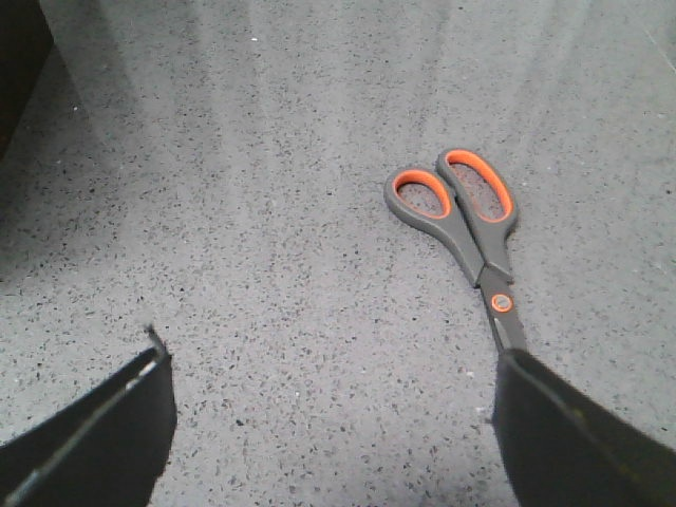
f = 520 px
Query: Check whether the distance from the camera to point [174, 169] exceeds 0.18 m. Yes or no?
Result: yes
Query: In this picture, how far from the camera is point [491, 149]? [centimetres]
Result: roughly 36.8 cm
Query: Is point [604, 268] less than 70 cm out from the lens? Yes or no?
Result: yes
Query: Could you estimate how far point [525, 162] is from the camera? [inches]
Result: roughly 14.2 in
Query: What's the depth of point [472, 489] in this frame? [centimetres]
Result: roughly 23.1 cm
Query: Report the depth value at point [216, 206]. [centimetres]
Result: roughly 32.5 cm
